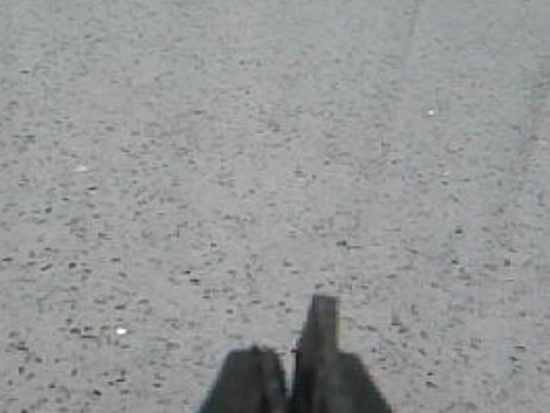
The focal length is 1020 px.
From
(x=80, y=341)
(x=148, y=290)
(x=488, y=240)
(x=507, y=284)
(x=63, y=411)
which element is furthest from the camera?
(x=488, y=240)

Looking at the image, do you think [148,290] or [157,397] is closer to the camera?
[157,397]

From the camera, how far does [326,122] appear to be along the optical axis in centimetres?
38.3

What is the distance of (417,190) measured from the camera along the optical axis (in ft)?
1.120

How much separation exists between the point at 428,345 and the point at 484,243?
63 millimetres

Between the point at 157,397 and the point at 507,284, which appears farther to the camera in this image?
the point at 507,284

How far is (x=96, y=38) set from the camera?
1.408 feet

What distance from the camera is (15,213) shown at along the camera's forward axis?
294mm

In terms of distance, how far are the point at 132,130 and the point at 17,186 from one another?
56 millimetres

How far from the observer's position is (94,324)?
252mm

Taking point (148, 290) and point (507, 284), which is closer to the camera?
point (148, 290)

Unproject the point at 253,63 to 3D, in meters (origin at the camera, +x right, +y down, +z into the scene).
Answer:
(-0.009, -0.060, 0.429)

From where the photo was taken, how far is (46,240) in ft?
0.931

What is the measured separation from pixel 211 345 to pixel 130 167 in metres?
0.096

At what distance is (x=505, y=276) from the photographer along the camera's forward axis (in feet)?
0.980

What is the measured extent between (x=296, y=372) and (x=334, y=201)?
0.666 ft

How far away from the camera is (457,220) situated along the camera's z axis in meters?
0.325

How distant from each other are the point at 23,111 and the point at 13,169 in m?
0.044

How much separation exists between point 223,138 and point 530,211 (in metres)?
0.108

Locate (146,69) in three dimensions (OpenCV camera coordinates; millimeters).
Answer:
(-51, -54, 406)

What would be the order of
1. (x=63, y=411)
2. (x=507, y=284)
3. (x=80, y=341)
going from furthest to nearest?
1. (x=507, y=284)
2. (x=80, y=341)
3. (x=63, y=411)

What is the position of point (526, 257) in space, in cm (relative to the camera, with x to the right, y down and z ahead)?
(7.7, 1.6, 31.0)

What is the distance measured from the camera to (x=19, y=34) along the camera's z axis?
422 millimetres
